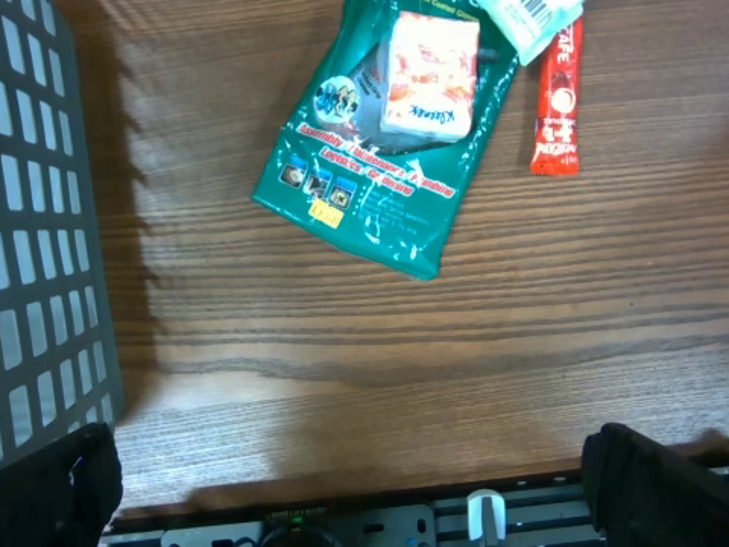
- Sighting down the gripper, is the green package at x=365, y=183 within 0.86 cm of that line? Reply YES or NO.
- NO
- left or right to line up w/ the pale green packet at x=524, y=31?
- right
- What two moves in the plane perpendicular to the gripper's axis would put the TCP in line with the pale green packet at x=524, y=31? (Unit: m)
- 0.107 m right, 0.074 m up
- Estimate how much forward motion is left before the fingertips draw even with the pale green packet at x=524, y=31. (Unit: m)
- around 0.280 m
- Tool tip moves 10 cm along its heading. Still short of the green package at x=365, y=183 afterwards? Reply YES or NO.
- YES
